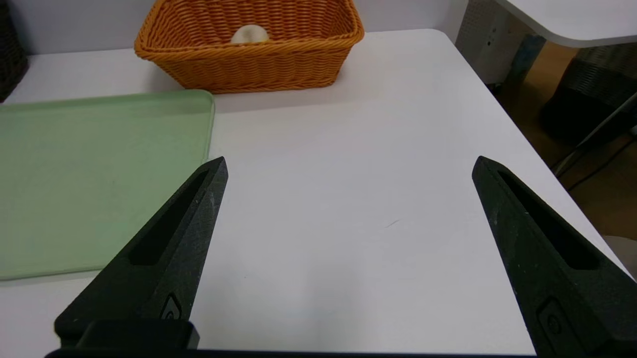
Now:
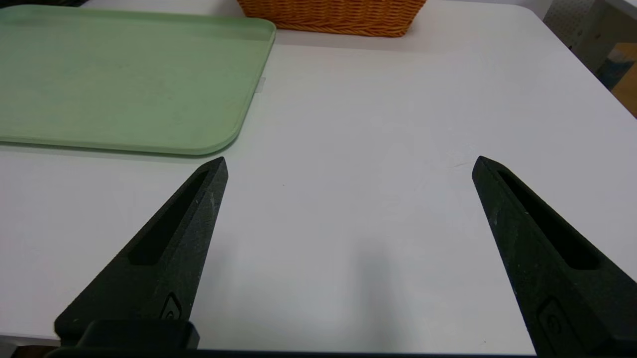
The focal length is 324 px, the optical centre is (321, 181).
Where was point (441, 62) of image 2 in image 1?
[370, 109]
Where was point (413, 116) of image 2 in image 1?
[351, 176]
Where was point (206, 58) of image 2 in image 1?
[152, 144]
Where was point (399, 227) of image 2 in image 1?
[350, 297]
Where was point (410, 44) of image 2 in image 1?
[342, 90]
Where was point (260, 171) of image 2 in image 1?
[225, 264]
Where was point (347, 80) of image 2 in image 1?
[288, 146]
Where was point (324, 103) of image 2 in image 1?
[271, 176]
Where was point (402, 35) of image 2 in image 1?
[332, 83]
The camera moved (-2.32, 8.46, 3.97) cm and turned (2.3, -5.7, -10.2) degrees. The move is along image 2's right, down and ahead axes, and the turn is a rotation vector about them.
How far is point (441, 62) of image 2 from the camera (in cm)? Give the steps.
Same point in image 1: (370, 109)
Lens distortion: small
With the camera's turn undone = (370, 109) rotated by (-2.3, 5.7, 10.2) degrees = (414, 134)
Parallax in y = 134 - 62 = 72 px
Pixels from centre = 134 - 181 = -47 px
Depth = (focal length * move down - pixels from centre * move ahead) / parallax = (324 * 8.46 - (-47) * 3.97) / 72 = (2741.04 - (-186.59)) / 72 = 2927.63 / 72 = 40.7 cm
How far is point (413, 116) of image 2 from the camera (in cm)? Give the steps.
Same point in image 1: (351, 176)
Lens distortion: small
With the camera's turn undone = (351, 176) rotated by (-2.3, 5.7, 10.2) degrees = (383, 197)
Parallax in y = 197 - 116 = 81 px
Pixels from centre = 197 - 181 = 16 px
Depth = (focal length * move down - pixels from centre * move ahead) / parallax = (324 * 8.46 - 16 * 3.97) / 81 = (2741.04 - 63.52) / 81 = 2677.52 / 81 = 33.1 cm
